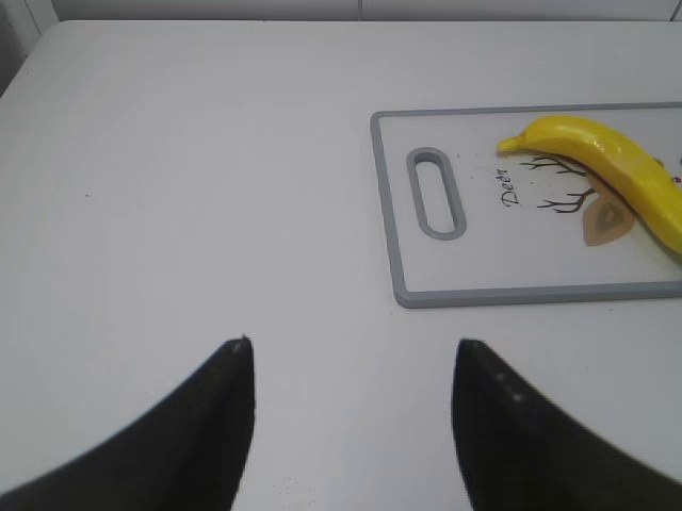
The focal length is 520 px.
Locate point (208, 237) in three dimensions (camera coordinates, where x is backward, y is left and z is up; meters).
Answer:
(-0.435, 0.113, 0.002)

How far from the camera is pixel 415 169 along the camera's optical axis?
478mm

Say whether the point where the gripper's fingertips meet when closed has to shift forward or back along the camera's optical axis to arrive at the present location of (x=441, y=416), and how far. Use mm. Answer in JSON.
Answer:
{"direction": "forward", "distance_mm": 222}

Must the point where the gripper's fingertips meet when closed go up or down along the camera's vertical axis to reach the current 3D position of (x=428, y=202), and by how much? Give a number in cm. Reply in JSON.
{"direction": "up", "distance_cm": 6.5}

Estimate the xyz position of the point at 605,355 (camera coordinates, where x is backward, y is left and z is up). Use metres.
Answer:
(-0.370, -0.184, -0.081)

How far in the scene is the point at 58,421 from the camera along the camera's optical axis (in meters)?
0.339

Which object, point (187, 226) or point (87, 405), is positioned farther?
point (187, 226)

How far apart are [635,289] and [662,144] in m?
0.183

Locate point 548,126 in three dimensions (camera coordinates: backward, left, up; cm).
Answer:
(-47.4, -18.4, 10.3)

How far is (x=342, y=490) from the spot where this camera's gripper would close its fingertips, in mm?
227

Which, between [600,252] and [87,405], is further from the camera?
[600,252]

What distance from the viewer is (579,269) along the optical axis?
40.8 centimetres

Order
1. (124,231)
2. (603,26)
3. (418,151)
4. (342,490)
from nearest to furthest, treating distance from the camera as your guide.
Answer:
(342,490), (124,231), (418,151), (603,26)

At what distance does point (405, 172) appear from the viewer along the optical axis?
476 mm

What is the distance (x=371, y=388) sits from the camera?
35.4 centimetres

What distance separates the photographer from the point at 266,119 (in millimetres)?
533

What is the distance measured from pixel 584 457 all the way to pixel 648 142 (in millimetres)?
514

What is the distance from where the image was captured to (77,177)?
1.572 feet

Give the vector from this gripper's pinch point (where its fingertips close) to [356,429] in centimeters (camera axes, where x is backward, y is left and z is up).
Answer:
(-21.6, -0.6, -8.9)

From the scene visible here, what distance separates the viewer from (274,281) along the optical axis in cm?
40.8

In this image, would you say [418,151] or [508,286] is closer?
[508,286]

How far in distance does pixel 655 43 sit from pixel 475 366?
0.670 meters

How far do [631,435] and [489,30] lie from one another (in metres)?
0.485

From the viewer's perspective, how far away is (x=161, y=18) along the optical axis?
26.69 inches

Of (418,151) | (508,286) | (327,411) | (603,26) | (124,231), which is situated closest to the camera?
(327,411)

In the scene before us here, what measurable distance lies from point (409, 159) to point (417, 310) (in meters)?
0.158

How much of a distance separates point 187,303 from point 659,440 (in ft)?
1.092
